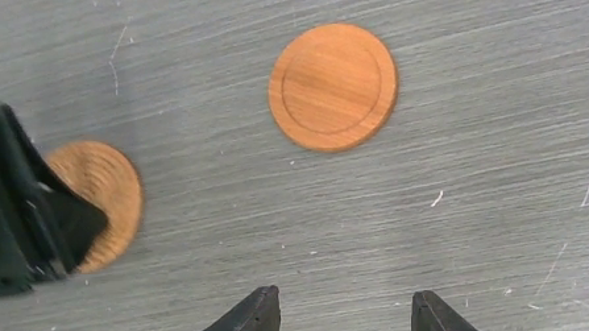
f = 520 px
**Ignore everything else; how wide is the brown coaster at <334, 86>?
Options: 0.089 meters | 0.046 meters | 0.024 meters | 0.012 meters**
0.089 meters

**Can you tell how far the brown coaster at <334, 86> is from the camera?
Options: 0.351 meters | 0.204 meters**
0.351 meters

